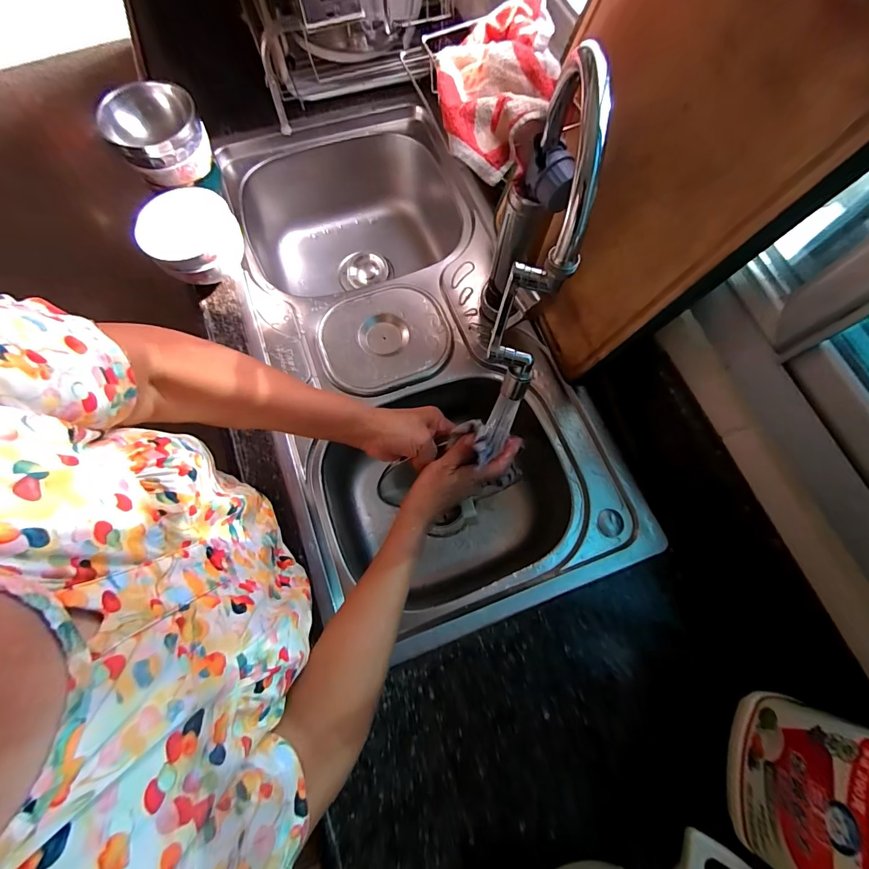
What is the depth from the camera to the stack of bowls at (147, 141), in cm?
56.0
